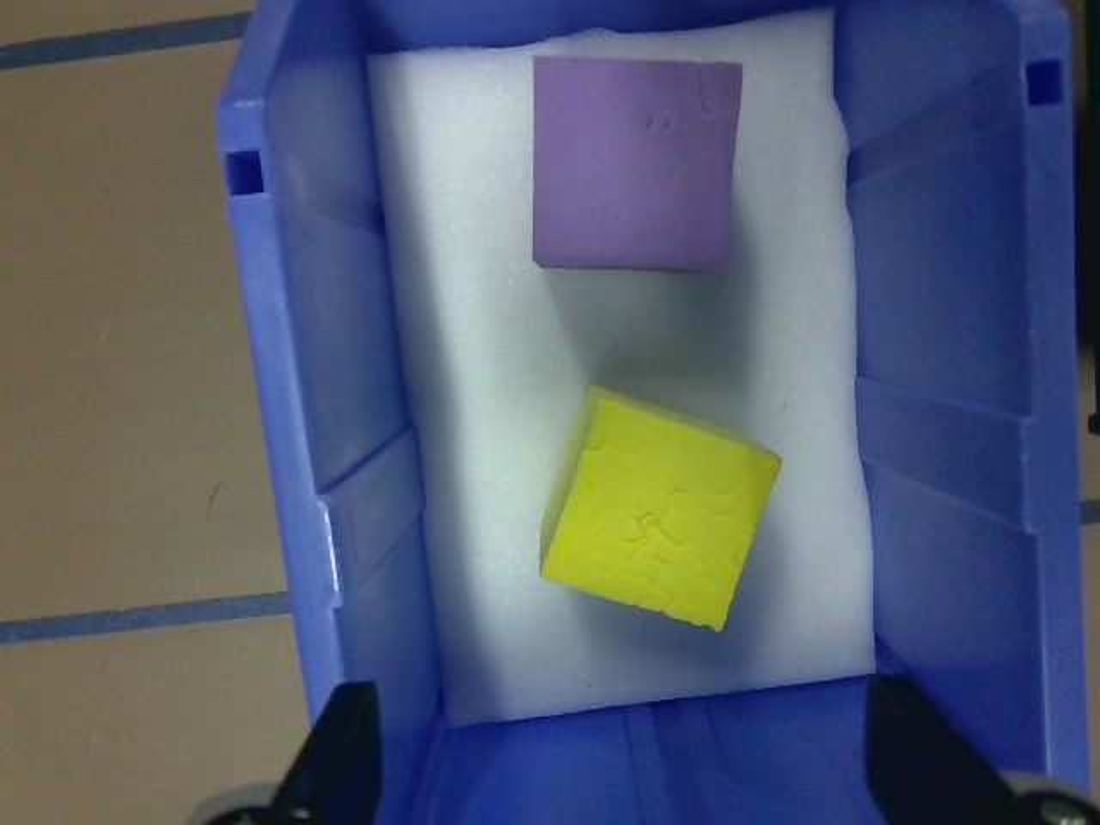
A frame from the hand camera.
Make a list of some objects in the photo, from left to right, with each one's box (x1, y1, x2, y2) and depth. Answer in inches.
- blue plastic bin: [218, 0, 1088, 825]; 8.5 in
- white foam sheet: [370, 10, 873, 724]; 11.5 in
- purple foam cube: [533, 57, 742, 270]; 9.0 in
- yellow foam cube: [541, 387, 780, 631]; 9.6 in

